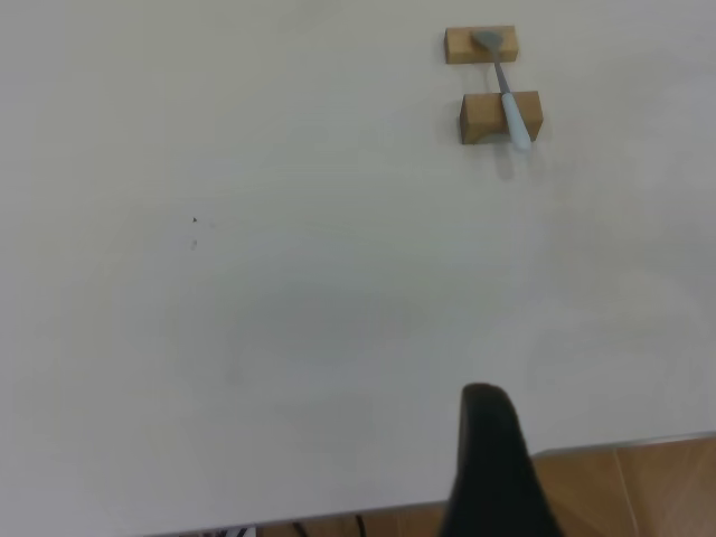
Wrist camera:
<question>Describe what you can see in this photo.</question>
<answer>The view looks down on a mostly empty pale surface with a brown floor showing past its near edge. Towards the top right, a slim grey-blue utensil lies across two brown blocks. A dark, blurry part of the gripper reaches in from the bottom.</answer>
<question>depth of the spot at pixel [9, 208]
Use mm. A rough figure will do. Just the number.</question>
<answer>555</answer>
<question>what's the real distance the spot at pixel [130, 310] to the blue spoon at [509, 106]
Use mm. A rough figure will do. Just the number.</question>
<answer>335</answer>
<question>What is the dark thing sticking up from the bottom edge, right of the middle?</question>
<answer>It is part of the gripper that the camera is mounted on.</answer>
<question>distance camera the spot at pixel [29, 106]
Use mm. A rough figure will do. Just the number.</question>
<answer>601</answer>
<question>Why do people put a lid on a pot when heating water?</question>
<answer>A lid keeps heat and steam in, so the water boils sooner.</answer>
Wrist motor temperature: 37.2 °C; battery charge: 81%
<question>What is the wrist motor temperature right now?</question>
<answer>The wrist motor temperature is 37.2 °C.</answer>
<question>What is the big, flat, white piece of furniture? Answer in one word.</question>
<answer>Table</answer>
